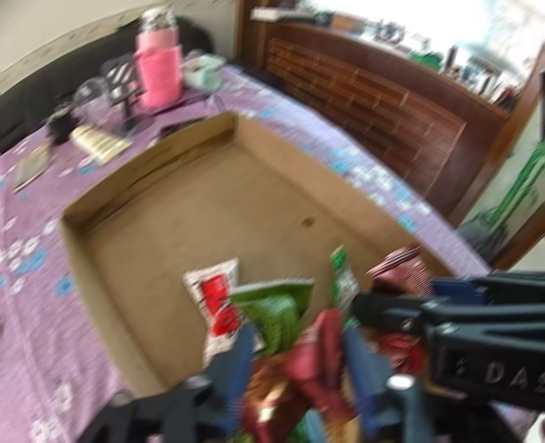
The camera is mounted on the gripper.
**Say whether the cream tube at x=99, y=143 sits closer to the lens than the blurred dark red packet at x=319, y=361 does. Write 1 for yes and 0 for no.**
0

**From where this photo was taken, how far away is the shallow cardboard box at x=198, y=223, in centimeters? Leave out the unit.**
22.2

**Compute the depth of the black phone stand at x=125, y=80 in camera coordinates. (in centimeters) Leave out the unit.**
32.9

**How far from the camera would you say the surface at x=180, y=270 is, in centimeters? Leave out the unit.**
19.5

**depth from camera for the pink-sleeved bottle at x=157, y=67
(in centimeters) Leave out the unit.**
35.6

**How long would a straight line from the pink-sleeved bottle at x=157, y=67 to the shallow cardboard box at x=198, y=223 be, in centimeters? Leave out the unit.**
31.9

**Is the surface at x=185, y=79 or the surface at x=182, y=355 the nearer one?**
surface at x=182, y=355

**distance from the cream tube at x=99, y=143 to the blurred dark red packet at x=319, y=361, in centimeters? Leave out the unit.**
39.7

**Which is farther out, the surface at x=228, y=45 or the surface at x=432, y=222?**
surface at x=228, y=45

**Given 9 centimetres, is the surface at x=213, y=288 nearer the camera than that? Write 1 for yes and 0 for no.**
0

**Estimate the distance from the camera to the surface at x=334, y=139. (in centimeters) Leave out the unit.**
34.1

